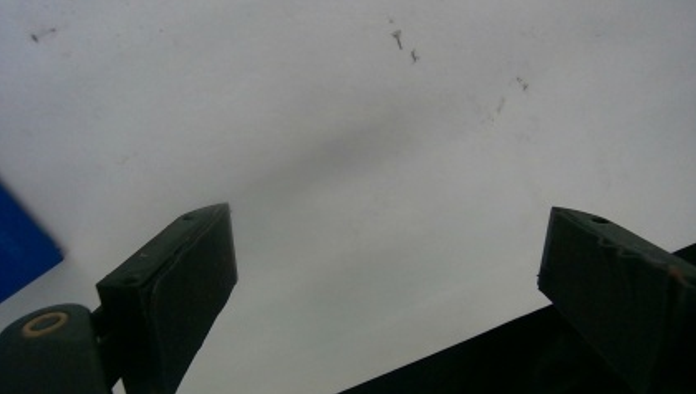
What depth would a depth sensor at the camera report for the surface at x=343, y=283?
A) 331 millimetres B) 188 millimetres
B
Which of these two is further from the camera: the surface at x=19, y=259, the surface at x=627, y=134?
A) the surface at x=19, y=259 B) the surface at x=627, y=134
B
Report the depth difference of the surface at x=40, y=154 with respect to the surface at x=42, y=323.
A) 214 millimetres B) 98 millimetres C) 468 millimetres D) 1022 millimetres
B
If I'm looking through this camera, how far away is the surface at x=418, y=42?
A) 308 millimetres B) 153 millimetres
B
The surface at x=345, y=191 — depth?
A) 172 millimetres B) 81 millimetres C) 39 millimetres D) 364 millimetres
A
